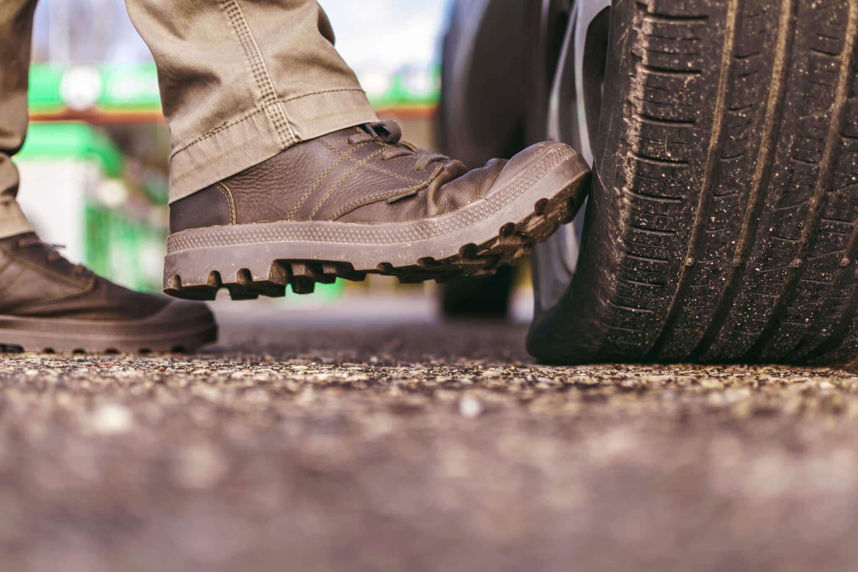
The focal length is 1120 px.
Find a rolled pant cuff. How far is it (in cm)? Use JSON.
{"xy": [262, 137], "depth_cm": 80.8}
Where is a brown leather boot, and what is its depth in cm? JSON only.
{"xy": [366, 213], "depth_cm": 78.7}
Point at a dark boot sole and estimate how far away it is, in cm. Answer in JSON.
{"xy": [380, 243], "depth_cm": 77.8}
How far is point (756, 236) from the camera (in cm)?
71.6
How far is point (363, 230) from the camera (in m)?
0.783
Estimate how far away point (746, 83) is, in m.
0.670
